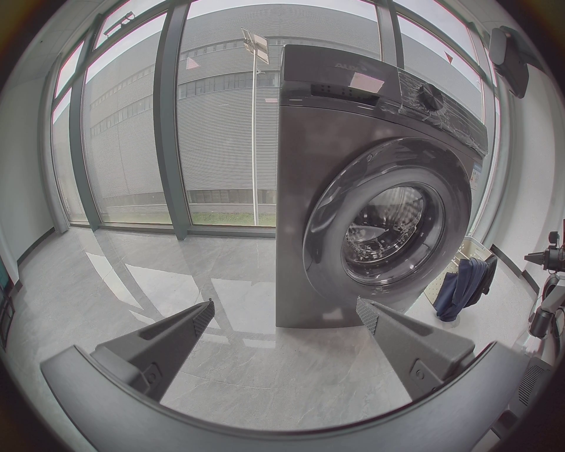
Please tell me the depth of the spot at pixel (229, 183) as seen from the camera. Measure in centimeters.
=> 103.1 cm
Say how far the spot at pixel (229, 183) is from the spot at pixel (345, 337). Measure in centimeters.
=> 111.2 cm
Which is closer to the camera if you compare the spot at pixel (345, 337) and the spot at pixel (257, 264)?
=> The spot at pixel (345, 337)
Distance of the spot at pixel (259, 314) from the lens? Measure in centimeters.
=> 61.5 cm
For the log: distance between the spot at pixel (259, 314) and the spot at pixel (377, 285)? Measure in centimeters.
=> 49.0 cm
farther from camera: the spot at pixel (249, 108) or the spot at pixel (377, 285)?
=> The spot at pixel (249, 108)
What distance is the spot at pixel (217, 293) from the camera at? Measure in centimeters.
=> 69.9 cm
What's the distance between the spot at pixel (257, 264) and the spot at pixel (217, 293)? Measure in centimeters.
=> 29.4 cm
